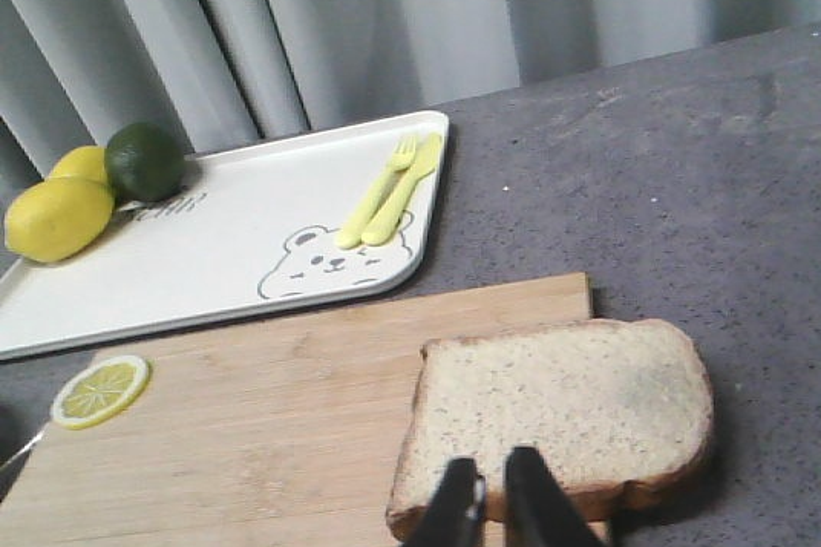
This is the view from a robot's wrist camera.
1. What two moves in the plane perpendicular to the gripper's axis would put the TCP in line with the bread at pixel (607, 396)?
right by 49 millimeters / down by 83 millimeters
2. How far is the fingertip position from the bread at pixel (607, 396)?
~219 millimeters
